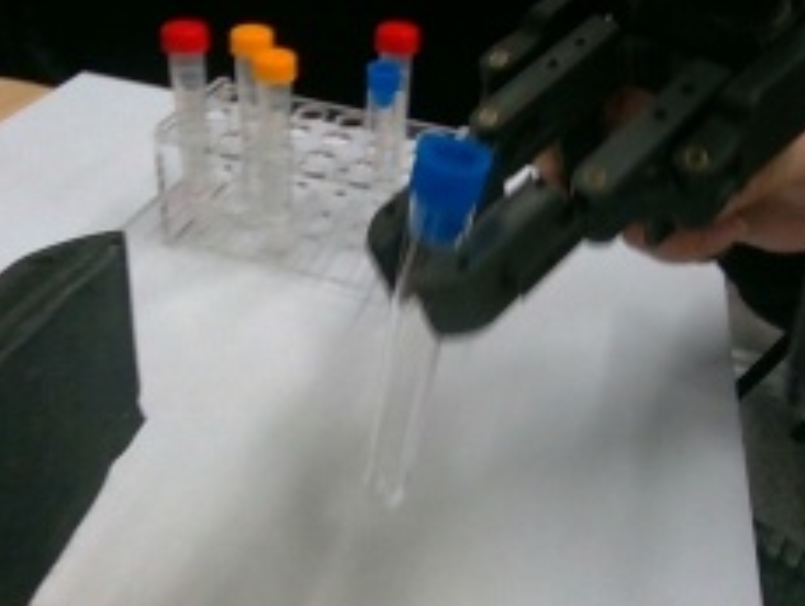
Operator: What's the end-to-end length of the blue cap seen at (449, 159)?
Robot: ~2.3 cm
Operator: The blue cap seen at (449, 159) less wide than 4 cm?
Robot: yes
